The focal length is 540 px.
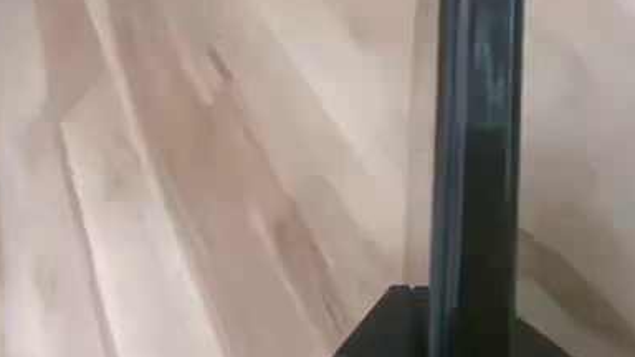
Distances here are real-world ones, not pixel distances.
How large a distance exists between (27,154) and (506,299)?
33.3 cm

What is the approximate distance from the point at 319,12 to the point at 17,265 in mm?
208

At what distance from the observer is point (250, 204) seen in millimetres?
207

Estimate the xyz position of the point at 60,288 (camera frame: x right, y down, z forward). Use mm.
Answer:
(-121, 53, 264)

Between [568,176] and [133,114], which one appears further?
[133,114]

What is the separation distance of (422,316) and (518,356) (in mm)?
20

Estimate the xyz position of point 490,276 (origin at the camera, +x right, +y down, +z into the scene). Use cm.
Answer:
(2.0, 1.1, 5.9)

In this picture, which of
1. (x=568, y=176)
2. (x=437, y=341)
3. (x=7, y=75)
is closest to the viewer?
(x=437, y=341)

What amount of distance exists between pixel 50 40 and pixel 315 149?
0.250 metres

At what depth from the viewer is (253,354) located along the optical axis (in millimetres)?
181

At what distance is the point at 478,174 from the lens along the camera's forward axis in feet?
0.197

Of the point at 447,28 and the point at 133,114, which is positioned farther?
the point at 133,114

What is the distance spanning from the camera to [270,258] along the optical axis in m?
0.192

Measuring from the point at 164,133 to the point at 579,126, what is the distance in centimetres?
18.3

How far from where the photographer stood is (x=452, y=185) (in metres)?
0.061

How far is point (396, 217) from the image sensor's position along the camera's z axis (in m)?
0.166

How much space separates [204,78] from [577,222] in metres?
0.178

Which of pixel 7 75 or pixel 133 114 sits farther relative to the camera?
pixel 7 75

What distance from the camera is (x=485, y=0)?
0.204 ft

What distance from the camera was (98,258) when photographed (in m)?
0.254

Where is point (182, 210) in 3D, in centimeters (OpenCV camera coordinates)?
(-5.5, 1.4, 23.0)

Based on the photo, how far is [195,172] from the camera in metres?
0.233

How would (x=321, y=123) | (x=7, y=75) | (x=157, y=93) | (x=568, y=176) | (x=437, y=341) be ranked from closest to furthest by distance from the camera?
(x=437, y=341)
(x=568, y=176)
(x=321, y=123)
(x=157, y=93)
(x=7, y=75)
